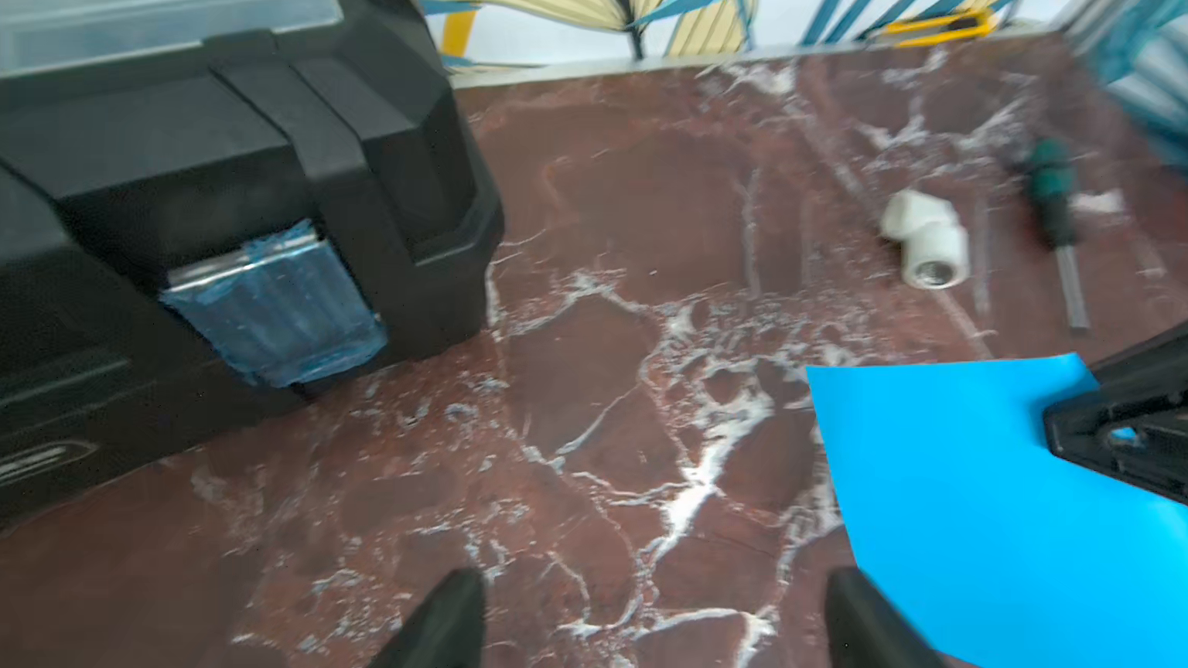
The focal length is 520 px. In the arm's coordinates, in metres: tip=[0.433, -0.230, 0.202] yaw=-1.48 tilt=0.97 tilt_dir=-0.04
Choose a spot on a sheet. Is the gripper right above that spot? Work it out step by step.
Sheet: pixel (1036, 539)
Going straight down, the gripper lands at: (581, 590)
Offset right in the picture ≈ 0.140 m
Offset up in the picture ≈ 0.013 m
Picture right, in the arm's axes = (cos(yaw), sin(yaw)) = (cos(-1.48), sin(-1.48)) = (0.091, -0.996)
Picture up, in the arm's axes = (-sin(yaw), cos(yaw)) = (0.996, 0.091)
Move = offset right × picture right + offset up × picture up = 0.140 × (0.091, -0.996) + 0.013 × (0.996, 0.091) = (0.026, -0.138) m
Goal = tip + move = (0.433, -0.230) + (0.026, -0.138) = (0.459, -0.368) m
Distance to move = √(0.026² + (-0.138)²) = 0.140 m
Lined up (within 0.02 m)? 0.140 ≥ 0.02, so no
